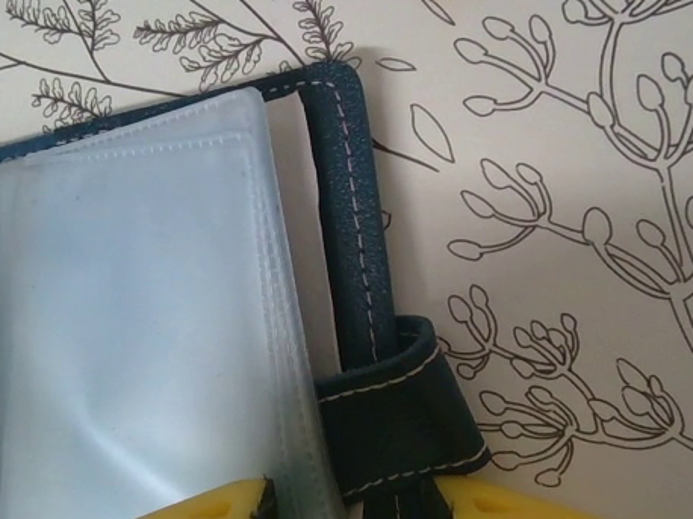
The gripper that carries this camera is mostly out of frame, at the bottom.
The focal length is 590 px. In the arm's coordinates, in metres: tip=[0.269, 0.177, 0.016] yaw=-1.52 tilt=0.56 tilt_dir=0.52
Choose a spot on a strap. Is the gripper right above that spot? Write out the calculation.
Strap: pixel (398, 424)
Going straight down, the gripper lands at: (352, 504)
Gap right in the picture ≈ 0.009 m
Gap up in the picture ≈ 0.014 m
Picture right, in the arm's axes = (cos(yaw), sin(yaw)) = (cos(-1.52), sin(-1.52)) = (0.051, -0.999)
Picture up, in the arm's axes = (-sin(yaw), cos(yaw)) = (0.999, 0.051)
Move = gap right × picture right + gap up × picture up = 0.009 × (0.051, -0.999) + 0.014 × (0.999, 0.051) = (0.014, -0.008) m
Goal = tip + move = (0.269, 0.177) + (0.014, -0.008) = (0.283, 0.169) m
Length of the move = √(0.014² + (-0.008)²) = 0.016 m
Lined up (within 0.02 m)? 0.016 < 0.02, so yes
